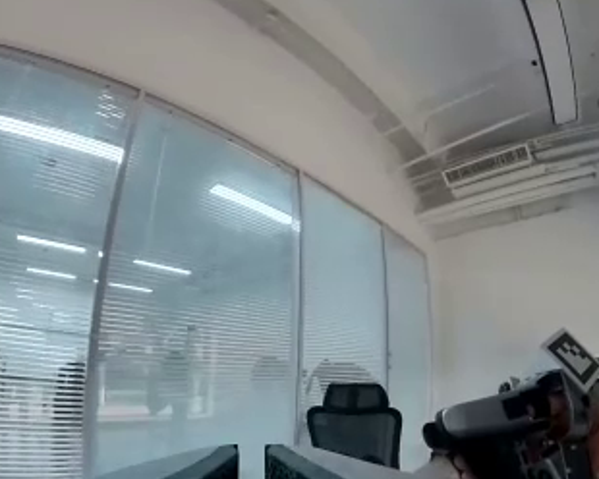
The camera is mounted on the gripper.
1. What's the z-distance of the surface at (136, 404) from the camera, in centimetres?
I'd say 80 cm.
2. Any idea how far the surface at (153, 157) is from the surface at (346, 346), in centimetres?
148 cm or so.
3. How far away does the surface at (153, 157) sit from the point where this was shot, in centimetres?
Its depth is about 115 cm.
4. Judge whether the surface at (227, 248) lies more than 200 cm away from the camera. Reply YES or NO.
NO.
